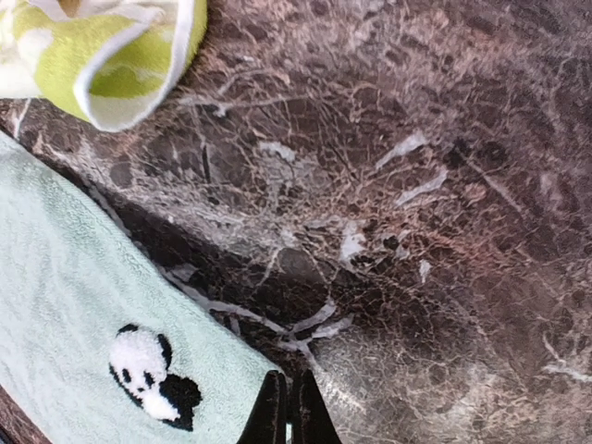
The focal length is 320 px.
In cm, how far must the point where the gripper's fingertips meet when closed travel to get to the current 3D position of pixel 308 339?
3.5

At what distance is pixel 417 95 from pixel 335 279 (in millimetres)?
80

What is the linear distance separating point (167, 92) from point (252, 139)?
0.143ft

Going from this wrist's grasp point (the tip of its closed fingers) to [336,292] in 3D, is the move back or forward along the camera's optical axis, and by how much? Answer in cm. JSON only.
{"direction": "forward", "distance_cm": 2.9}

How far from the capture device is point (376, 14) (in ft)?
0.361

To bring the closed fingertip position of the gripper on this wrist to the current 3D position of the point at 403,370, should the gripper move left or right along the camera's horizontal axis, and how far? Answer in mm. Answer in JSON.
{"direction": "right", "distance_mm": 49}

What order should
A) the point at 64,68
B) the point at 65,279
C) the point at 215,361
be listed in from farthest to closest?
1. the point at 65,279
2. the point at 215,361
3. the point at 64,68

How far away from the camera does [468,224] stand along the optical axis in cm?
10.9

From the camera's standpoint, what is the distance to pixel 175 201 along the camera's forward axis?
13.6 centimetres

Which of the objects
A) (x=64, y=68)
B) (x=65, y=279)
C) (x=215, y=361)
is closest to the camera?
(x=64, y=68)

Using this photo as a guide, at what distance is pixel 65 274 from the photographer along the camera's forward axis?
15.7 cm

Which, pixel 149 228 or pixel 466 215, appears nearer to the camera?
pixel 466 215

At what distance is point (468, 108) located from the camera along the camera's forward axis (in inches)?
4.15

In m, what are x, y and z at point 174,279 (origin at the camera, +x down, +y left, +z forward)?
(0.026, 0.052, 0.139)

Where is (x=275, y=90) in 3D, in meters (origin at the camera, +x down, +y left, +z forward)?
(-0.054, 0.005, 0.122)

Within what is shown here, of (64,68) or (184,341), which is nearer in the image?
(64,68)

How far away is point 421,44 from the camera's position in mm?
107

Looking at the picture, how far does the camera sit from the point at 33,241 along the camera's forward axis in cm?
16.3

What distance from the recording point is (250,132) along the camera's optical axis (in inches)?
4.96

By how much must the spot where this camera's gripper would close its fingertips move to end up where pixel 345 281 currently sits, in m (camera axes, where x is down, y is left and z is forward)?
(-0.029, -0.022, 0.028)

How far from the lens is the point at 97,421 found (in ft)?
0.528

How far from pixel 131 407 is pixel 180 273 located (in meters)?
0.097

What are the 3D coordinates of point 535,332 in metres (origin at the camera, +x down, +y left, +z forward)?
(0.048, -0.109, 0.104)

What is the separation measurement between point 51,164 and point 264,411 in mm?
184

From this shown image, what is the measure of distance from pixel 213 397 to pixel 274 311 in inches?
2.15

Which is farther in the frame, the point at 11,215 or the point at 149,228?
the point at 11,215
